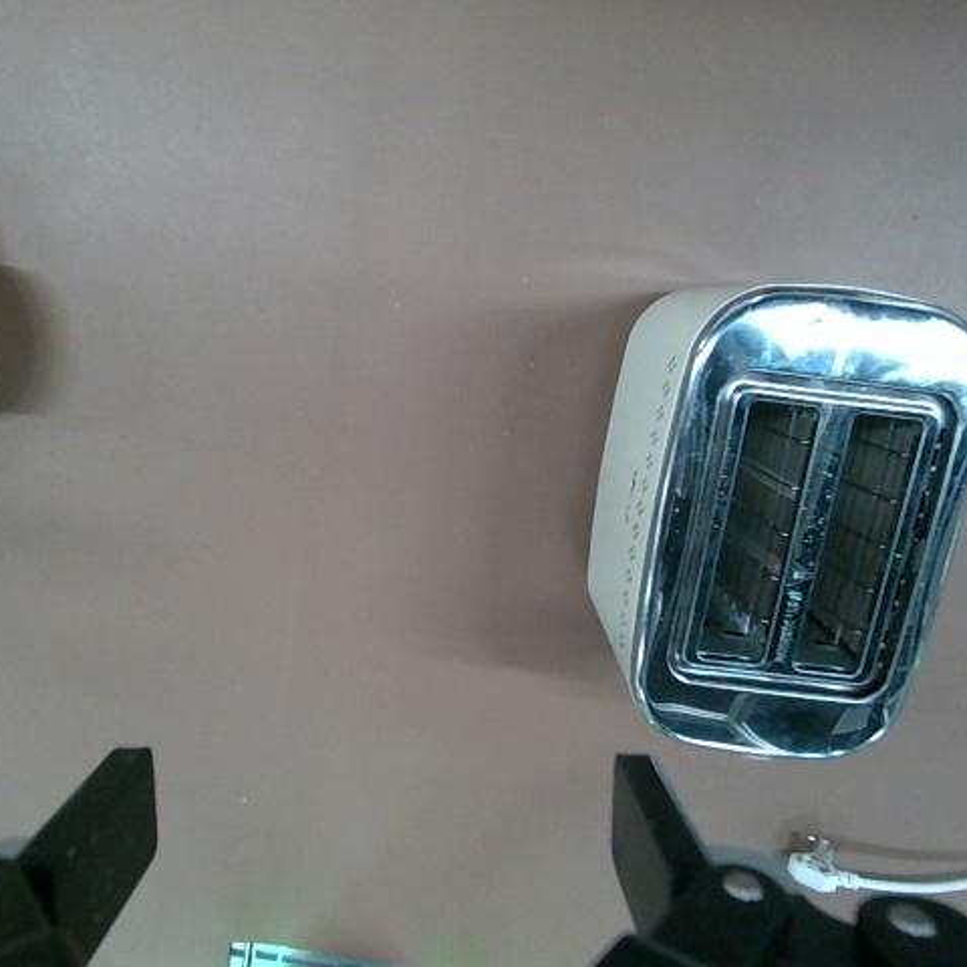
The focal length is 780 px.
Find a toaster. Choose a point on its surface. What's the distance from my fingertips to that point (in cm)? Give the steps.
Where the fingertips would meet: pixel (390, 770), depth ≈ 16.4 cm
Toaster: pixel (796, 428), depth ≈ 40.7 cm
Forward = object depth - fingertip depth = 40.7 - 16.4 = 24.3 cm
Right of the fingertips ≈ 19.7 cm
Down from the fingertips ≈ -9.0 cm
Straight-line distance = sqrt(forward^2 + right^2 + down^2) = sqrt(24.3^2 + 19.7^2 + (-9.0)^2) = 32.6 cm
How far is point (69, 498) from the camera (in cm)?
59.3
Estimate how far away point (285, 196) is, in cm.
53.8
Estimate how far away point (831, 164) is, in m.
0.525
